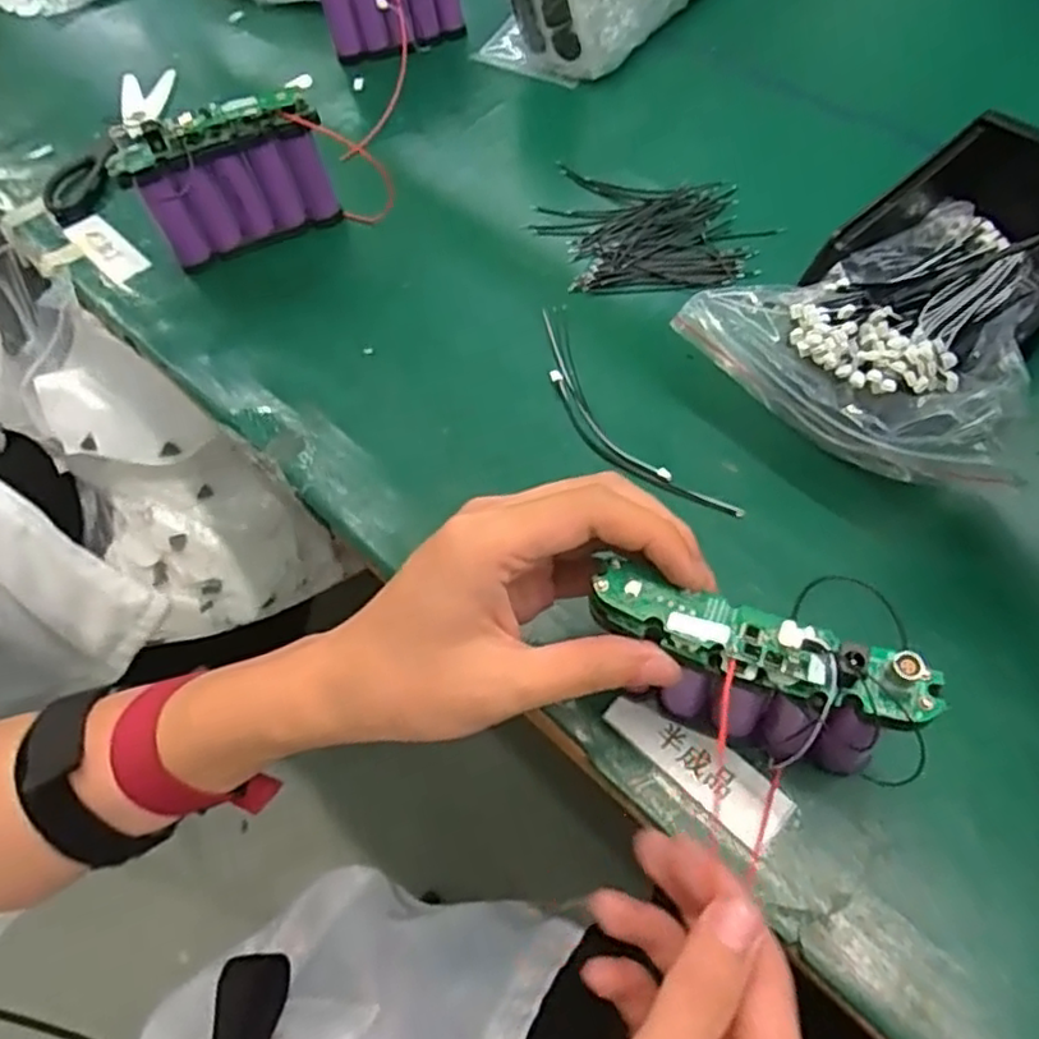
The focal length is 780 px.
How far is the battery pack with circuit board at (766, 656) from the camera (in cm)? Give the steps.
Edge pixels: (589, 593), (943, 709)
Physical span ~ 13.7 cm
Span in pixels = sqrt((943 - 589)**2 + (709 - 593)**2) = 373 px
Distance from the camera = focal length * physical span / span in pixels = 780 * 13.7 / 373 = 28.6 cm
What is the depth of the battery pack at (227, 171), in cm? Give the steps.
Edge pixels: (111, 176), (318, 121)
Physical span ~ 13.5 cm
Span in pixels = sqrt((318 - 111)**2 + (176 - 121)**2) = 214 px
Distance from the camera = focal length * physical span / span in pixels = 780 * 13.5 / 214 = 49.2 cm
